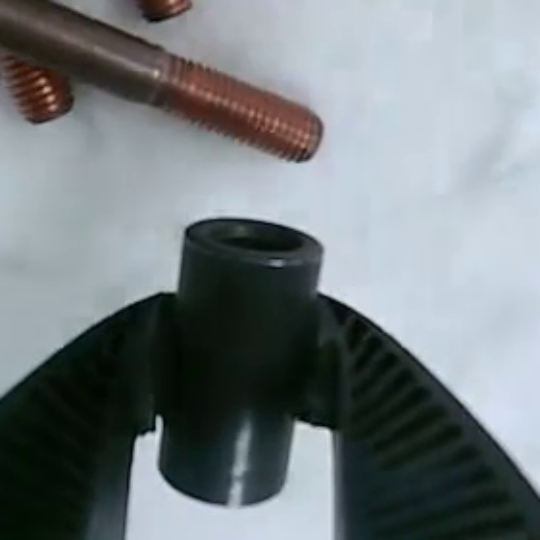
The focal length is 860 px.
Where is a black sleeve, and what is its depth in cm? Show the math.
Pixel: (245, 312)
Edge pixels: (214, 502), (261, 221)
Size in pixels = √((261 - 214)² + (502 - 221)²) = 285 px
True size ≈ 4.1 cm
Depth = focal length × true size / size in pixels = 860 × 4.1 / 285 = 12.4 cm
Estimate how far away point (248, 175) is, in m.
0.154
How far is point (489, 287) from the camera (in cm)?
16.2
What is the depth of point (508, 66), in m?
0.150
